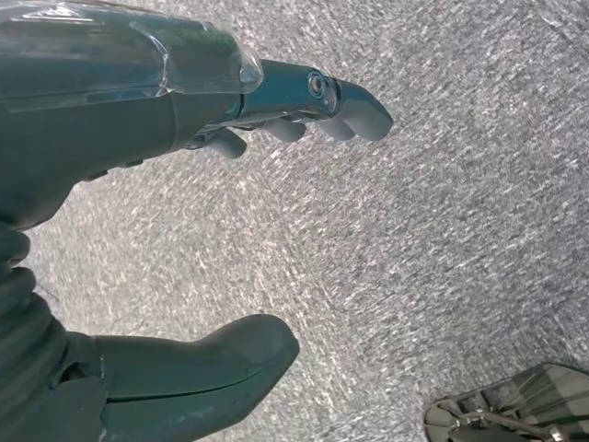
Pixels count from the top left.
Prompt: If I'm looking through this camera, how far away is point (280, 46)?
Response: The camera sees point (280, 46) at a depth of 55.2 centimeters.

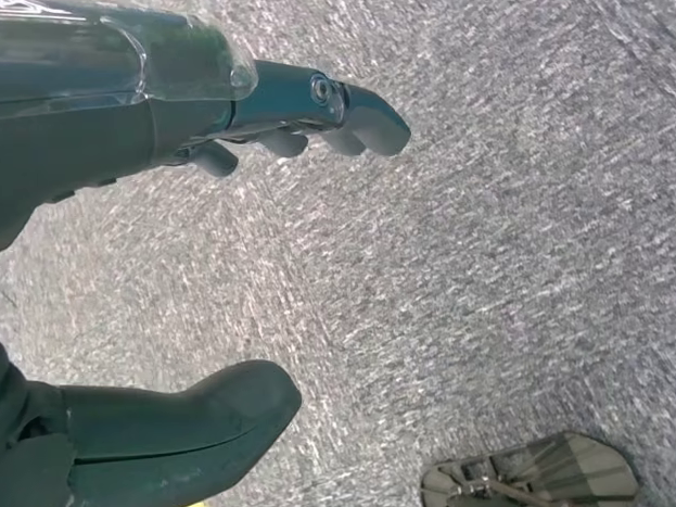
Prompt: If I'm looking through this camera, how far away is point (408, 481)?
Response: The camera sees point (408, 481) at a depth of 43.3 centimeters.

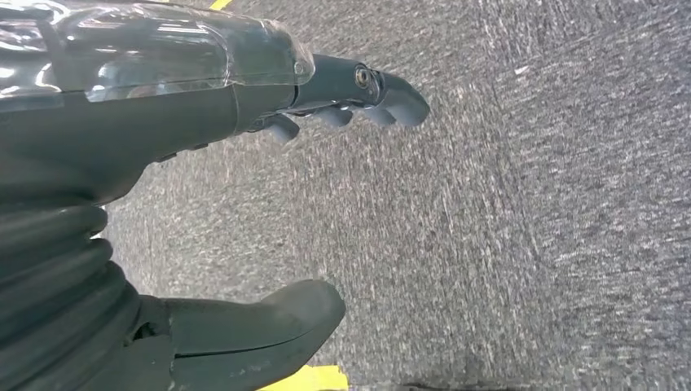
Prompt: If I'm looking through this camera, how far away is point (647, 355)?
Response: The camera sees point (647, 355) at a depth of 32.3 centimeters.

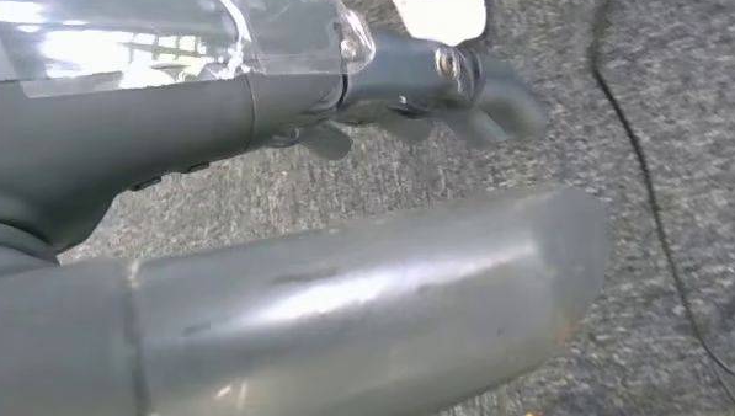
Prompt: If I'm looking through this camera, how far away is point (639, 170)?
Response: The camera sees point (639, 170) at a depth of 39.6 centimeters.

